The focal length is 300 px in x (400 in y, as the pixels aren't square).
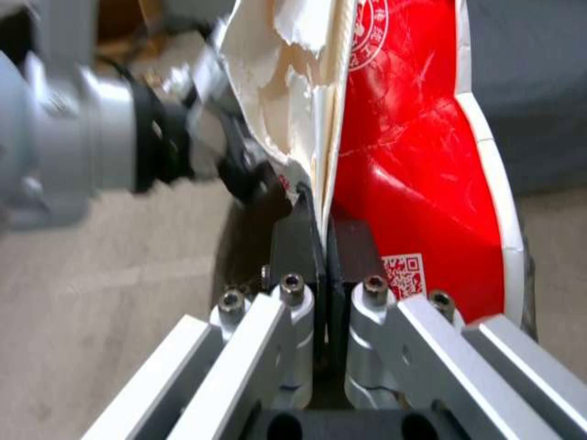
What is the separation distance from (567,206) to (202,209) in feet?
3.221

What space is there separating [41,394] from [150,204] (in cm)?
46.1

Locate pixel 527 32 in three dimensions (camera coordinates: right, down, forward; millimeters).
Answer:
(509, -313, 649)

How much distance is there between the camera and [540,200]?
0.771 m

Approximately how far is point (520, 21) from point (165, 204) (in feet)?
3.336

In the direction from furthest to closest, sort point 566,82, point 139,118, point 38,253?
point 38,253
point 566,82
point 139,118

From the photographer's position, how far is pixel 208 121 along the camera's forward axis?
0.241 meters

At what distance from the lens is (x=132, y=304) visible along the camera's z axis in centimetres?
74.9

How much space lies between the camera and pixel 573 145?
0.683 metres

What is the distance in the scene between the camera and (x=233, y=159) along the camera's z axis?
0.254 metres

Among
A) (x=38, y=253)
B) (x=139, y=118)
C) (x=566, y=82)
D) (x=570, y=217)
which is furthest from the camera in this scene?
(x=38, y=253)

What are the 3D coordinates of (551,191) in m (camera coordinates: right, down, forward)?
(0.677, -0.063, 0.784)

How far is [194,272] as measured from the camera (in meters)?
0.783

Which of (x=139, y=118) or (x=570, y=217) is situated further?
(x=570, y=217)

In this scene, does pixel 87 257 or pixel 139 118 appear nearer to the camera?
pixel 139 118

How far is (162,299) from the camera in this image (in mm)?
747

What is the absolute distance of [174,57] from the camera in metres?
1.592

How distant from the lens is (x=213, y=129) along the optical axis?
246 mm

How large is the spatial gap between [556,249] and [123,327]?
1023mm

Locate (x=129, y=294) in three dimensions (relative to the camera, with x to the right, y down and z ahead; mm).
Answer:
(-424, 139, 768)

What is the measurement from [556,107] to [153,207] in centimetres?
105.5

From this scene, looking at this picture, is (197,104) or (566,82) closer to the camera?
(197,104)

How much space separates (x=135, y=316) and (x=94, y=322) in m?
0.105
